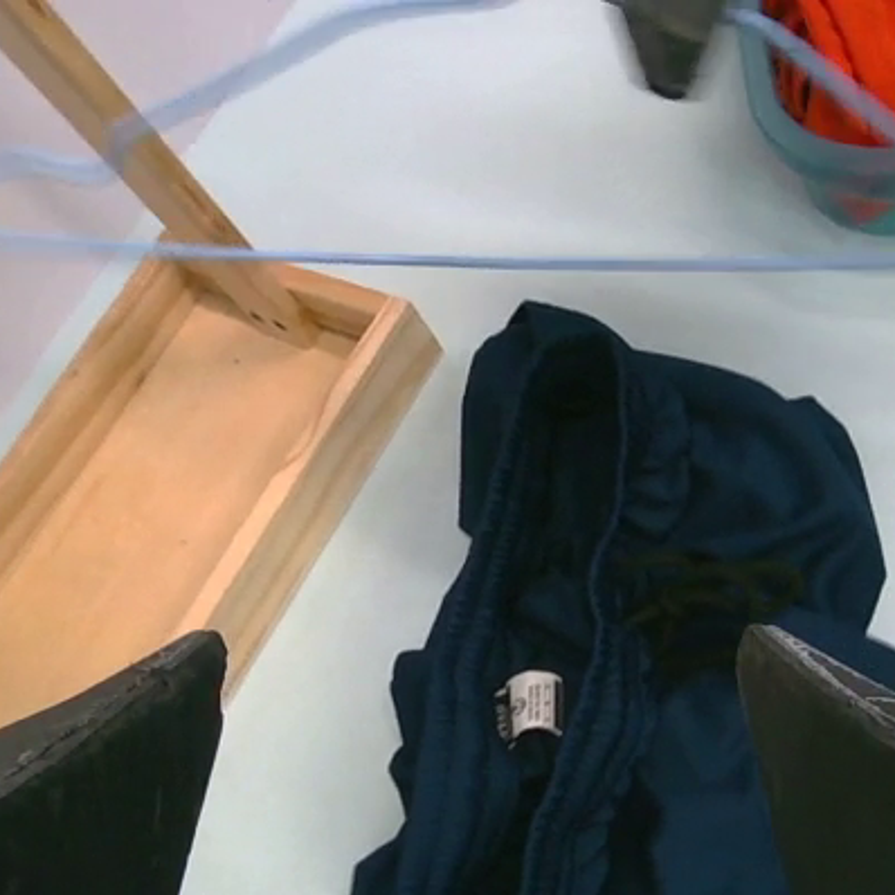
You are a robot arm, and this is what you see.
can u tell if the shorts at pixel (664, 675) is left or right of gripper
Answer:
Right.
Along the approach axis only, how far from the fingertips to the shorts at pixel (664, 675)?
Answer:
About 123 mm.
